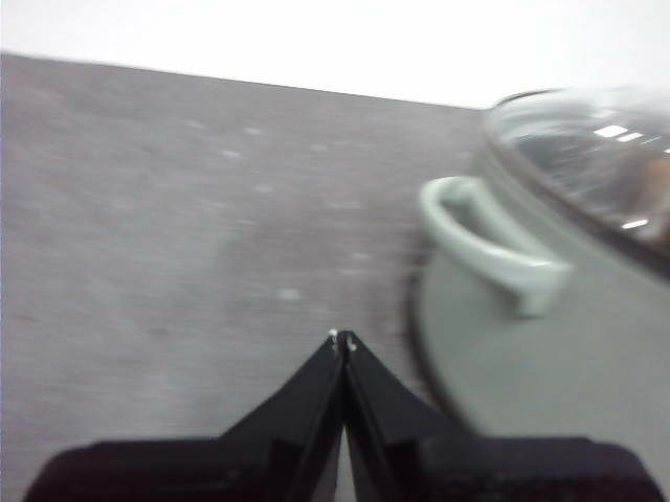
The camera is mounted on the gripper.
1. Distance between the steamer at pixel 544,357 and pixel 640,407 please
around 3.5cm
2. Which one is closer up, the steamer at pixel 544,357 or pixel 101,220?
the steamer at pixel 544,357
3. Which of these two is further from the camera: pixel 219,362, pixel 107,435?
pixel 219,362
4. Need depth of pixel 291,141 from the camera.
around 54.7cm
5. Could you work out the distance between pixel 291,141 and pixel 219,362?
around 33.6cm
